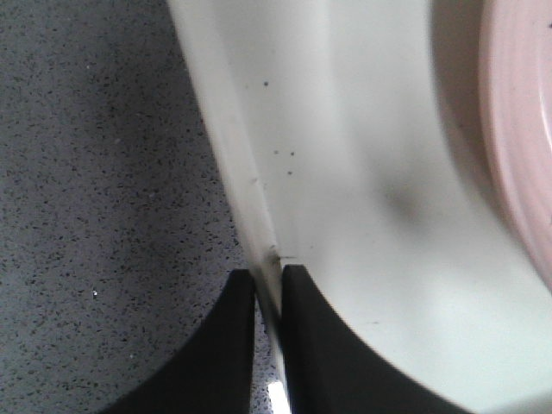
The range from the camera to the spot at (291, 81) is 13.6 cm.
Seen from the camera, the spot at (296, 53) lies at a depth of 13.2 cm.
The estimated distance from the spot at (291, 81) to the spot at (35, 388) is 24.2 cm.
For the spot at (454, 148) versus the spot at (35, 388), the deeper object is the spot at (35, 388).
